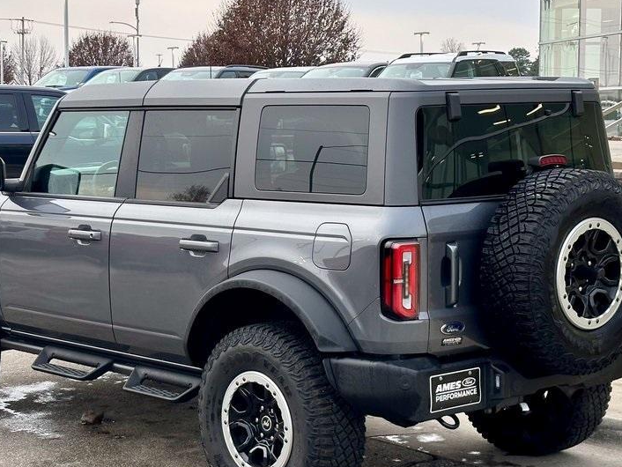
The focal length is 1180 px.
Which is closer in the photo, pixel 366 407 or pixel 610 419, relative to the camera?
pixel 366 407

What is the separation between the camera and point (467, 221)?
475 cm

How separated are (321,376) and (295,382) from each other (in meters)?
0.11

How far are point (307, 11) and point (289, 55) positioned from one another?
6.96ft

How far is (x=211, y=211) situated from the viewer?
529 cm

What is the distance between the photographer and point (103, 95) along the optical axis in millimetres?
6032

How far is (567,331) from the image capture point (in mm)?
4679

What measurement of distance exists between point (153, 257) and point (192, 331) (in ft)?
1.34

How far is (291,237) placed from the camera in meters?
4.86

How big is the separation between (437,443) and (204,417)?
1629 mm

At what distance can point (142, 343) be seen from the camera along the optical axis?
5.60 m

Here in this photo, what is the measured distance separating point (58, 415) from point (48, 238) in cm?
124

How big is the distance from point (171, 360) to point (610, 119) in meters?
17.9

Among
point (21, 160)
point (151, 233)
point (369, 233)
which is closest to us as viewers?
point (369, 233)

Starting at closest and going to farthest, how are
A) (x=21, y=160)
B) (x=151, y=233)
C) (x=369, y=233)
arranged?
(x=369, y=233)
(x=151, y=233)
(x=21, y=160)

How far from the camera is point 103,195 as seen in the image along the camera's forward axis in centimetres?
591

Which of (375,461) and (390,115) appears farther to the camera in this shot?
(375,461)

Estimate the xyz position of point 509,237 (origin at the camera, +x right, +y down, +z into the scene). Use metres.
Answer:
(0.77, 0.02, 4.60)

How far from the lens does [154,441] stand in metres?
6.12

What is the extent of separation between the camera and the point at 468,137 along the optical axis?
16.2 feet

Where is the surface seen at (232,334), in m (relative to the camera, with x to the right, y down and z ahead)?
(-0.34, 0.43, 5.03)

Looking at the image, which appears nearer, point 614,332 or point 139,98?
point 614,332

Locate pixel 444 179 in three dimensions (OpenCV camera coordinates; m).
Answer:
(0.54, -0.22, 4.81)
